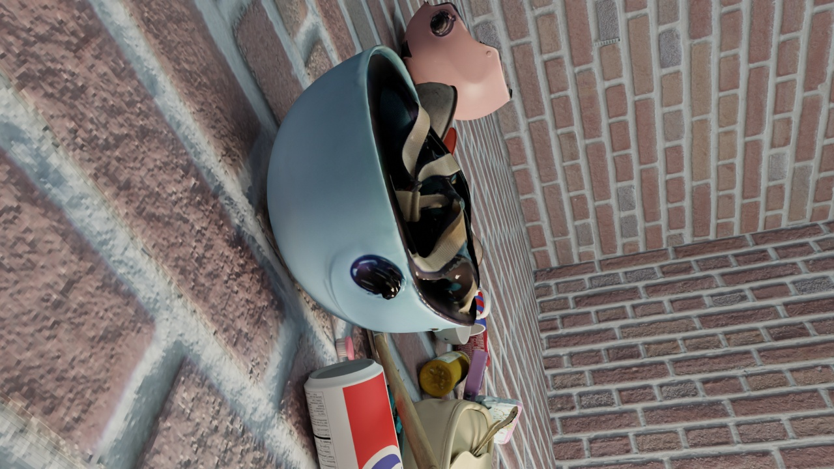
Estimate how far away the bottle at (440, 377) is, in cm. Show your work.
Edges: (418, 374), (467, 374)
Real span ≈ 7.6 cm
Apparent span = 467 - 418 = 49 px
Focal length ≈ 600 px
Distance from the camera = focal length * real span / apparent span = 600 * 7.6 / 49 = 93.1 cm
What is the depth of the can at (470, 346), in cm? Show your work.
Edges: (486, 319), (486, 366)
Real span ≈ 9.1 cm
Apparent span = 366 - 319 = 47 px
Distance from the camera = focal length * real span / apparent span = 600 * 9.1 / 47 = 116.2 cm
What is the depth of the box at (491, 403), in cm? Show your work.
Edges: (475, 349), (505, 443)
Real span ≈ 16.1 cm
Apparent span = sqrt((505 - 475)^2 + (443 - 349)^2) = 99 px
Distance from the camera = focal length * real span / apparent span = 600 * 16.1 / 99 = 97.6 cm
